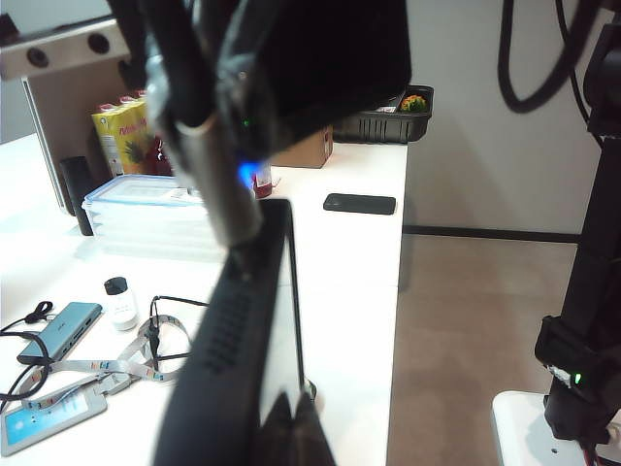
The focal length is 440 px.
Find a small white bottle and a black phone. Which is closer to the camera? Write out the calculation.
Small white bottle: pixel (121, 313), depth ≈ 65.6 cm
Black phone: pixel (342, 203), depth ≈ 101.9 cm
Comparison: 65.6 < 101.9
Closer to the camera: small white bottle
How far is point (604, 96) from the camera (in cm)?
33.7
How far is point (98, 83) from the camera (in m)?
0.971
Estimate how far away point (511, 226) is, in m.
2.248
